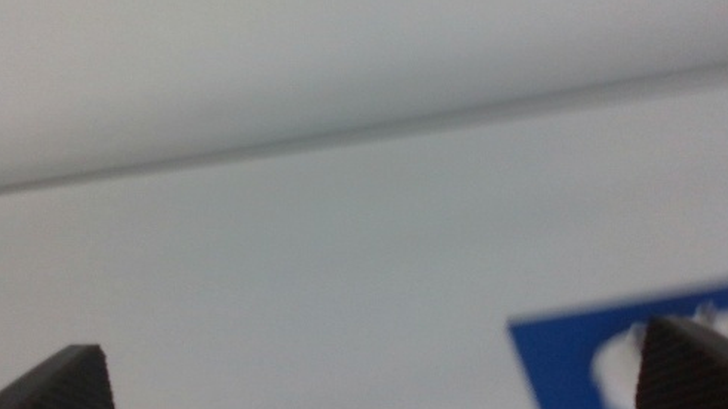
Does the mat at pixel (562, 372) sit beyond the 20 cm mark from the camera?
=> yep
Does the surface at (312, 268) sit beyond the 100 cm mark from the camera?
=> nope
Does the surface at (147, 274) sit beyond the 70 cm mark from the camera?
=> nope
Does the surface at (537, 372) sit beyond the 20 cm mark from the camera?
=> yep
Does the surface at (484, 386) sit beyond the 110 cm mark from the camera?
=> nope
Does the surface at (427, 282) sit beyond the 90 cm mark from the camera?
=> nope
